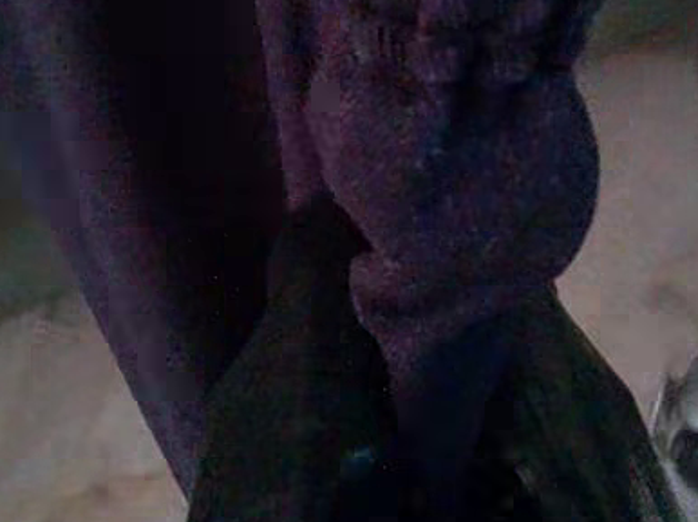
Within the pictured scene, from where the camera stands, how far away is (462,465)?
0.063m

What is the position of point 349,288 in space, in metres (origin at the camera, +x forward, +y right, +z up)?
(0.063, 0.000, -0.002)

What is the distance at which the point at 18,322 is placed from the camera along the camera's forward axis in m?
0.845

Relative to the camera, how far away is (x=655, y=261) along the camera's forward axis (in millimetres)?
867

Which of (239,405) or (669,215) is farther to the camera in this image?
(669,215)

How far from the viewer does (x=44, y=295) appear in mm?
832

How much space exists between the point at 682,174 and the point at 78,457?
0.782m

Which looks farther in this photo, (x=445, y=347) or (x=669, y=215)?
(x=669, y=215)

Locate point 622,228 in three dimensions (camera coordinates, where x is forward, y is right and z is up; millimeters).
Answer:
(885, 331, 40)

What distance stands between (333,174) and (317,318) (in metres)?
0.013

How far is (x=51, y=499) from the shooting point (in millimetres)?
747

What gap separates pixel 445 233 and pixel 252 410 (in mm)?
22

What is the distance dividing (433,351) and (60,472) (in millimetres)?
790

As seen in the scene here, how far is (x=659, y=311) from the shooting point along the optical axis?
2.750 ft

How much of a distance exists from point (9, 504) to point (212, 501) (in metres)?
0.794

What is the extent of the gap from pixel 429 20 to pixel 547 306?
0.027 metres

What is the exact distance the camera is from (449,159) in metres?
0.056

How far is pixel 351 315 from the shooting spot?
6.4 centimetres

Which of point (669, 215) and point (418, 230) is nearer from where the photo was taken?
point (418, 230)

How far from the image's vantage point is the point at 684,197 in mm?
905

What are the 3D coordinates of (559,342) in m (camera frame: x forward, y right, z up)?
(0.065, 0.018, -0.007)
